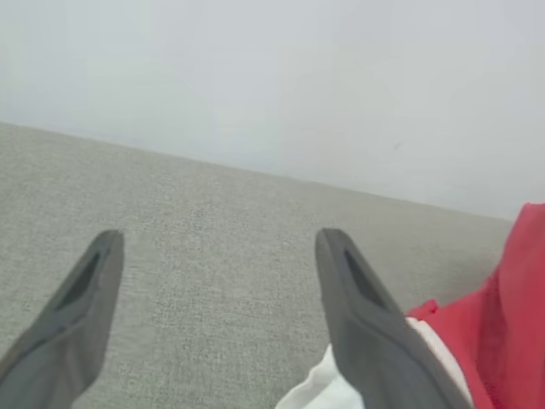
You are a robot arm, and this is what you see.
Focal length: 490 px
what depth is point [308, 58] at
In inches, please. Answer in a sentence. -> In camera coordinates, point [308, 58] has a depth of 22.0 inches.
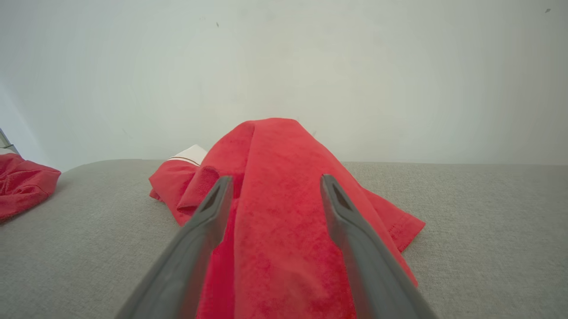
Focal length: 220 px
what depth is point [134, 187] at
In inches, please. Answer in a sentence. -> In camera coordinates, point [134, 187] has a depth of 13.2 inches.
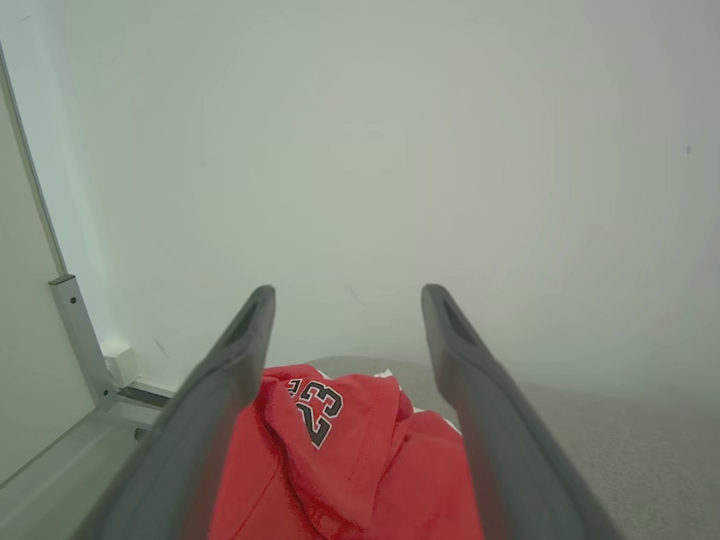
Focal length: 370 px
what depth is point [304, 135] at
In inches, please. Answer in a sentence. -> In camera coordinates, point [304, 135] has a depth of 21.4 inches.
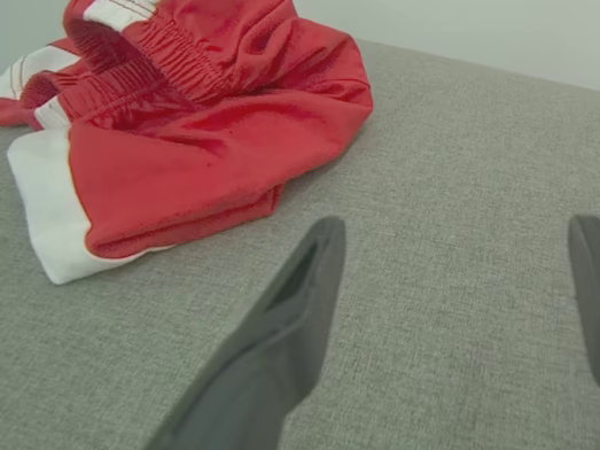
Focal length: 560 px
what depth is point [358, 118] at
In inches, please. Answer in a sentence. -> In camera coordinates, point [358, 118] has a depth of 12.2 inches.
